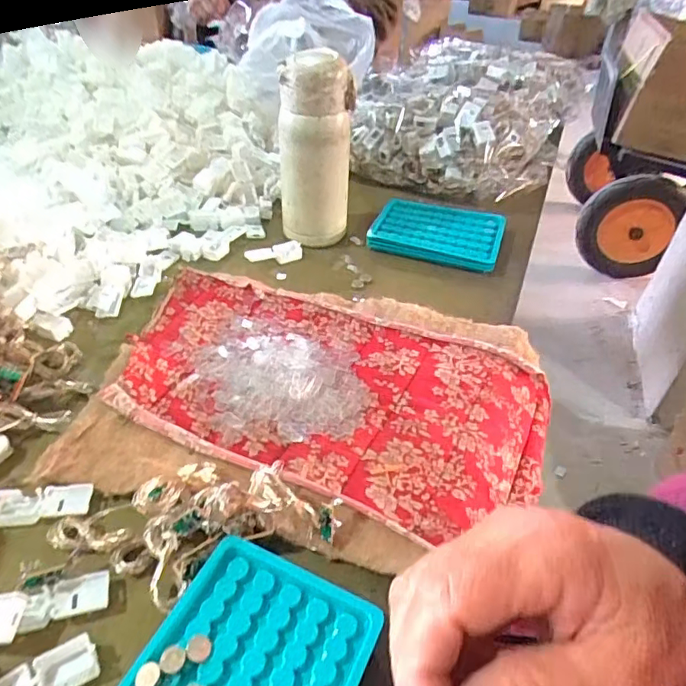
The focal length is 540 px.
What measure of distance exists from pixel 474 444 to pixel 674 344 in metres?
1.119

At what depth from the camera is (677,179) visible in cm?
162.6

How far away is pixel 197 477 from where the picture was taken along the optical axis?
1.063 feet

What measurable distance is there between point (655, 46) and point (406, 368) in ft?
4.712

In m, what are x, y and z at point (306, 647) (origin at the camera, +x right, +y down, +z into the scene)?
(-0.017, 0.145, 0.259)

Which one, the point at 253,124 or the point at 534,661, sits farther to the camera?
the point at 253,124

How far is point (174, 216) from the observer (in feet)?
1.934

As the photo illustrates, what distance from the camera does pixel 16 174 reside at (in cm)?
56.2

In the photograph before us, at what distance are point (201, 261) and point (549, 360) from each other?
3.674ft

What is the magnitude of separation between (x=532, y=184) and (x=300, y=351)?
39.2 cm

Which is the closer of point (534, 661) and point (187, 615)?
point (534, 661)

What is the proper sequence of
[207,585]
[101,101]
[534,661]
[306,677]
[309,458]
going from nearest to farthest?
[534,661], [306,677], [207,585], [309,458], [101,101]

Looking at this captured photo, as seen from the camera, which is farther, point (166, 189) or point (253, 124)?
point (253, 124)

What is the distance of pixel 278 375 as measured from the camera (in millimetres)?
404

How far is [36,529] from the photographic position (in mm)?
319

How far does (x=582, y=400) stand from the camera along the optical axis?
133.4 centimetres

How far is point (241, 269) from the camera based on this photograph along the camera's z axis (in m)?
0.529

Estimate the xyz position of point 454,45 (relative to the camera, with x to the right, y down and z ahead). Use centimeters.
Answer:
(16.5, -44.1, 80.4)

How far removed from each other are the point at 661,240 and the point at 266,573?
5.968ft

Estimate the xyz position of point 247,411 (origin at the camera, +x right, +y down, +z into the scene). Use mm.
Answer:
(-67, 48, 384)

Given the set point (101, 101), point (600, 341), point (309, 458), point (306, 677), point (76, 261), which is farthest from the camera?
point (600, 341)

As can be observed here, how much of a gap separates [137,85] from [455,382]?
0.502 meters

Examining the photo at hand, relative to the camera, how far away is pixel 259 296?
0.478 m
